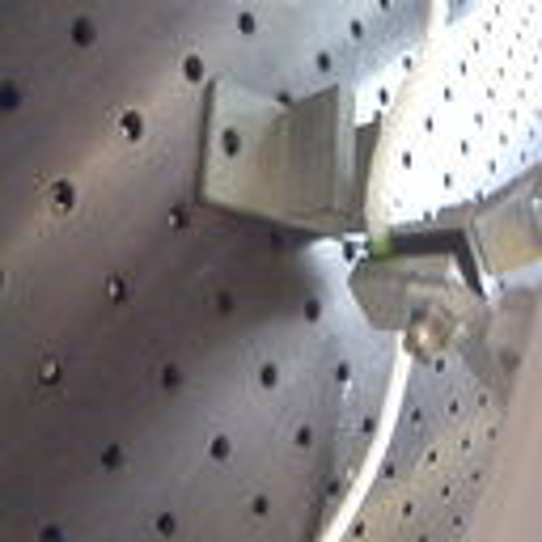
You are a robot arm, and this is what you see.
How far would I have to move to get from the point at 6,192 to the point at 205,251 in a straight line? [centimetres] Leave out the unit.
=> 5.8
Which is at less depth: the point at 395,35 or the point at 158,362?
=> point at 158,362
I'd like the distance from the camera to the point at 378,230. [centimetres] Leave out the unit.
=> 12.8
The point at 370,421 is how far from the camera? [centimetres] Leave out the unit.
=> 17.8
